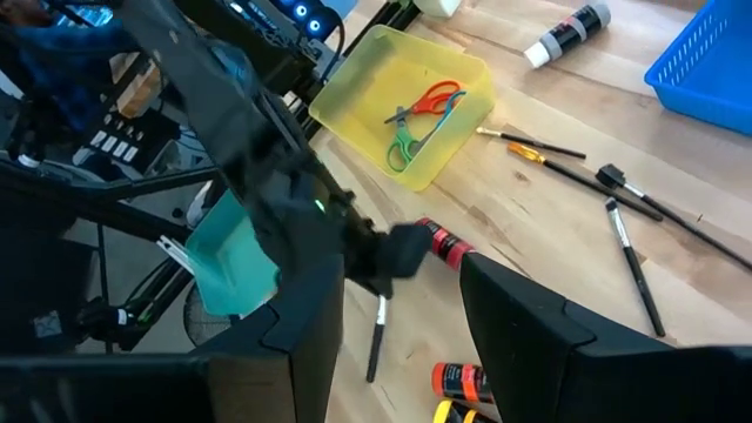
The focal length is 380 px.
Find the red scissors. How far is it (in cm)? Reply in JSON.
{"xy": [431, 103], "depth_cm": 57.4}
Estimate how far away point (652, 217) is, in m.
0.36
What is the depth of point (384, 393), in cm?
44.5
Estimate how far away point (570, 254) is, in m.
0.39
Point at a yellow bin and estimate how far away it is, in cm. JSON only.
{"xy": [397, 64], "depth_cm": 65.8}
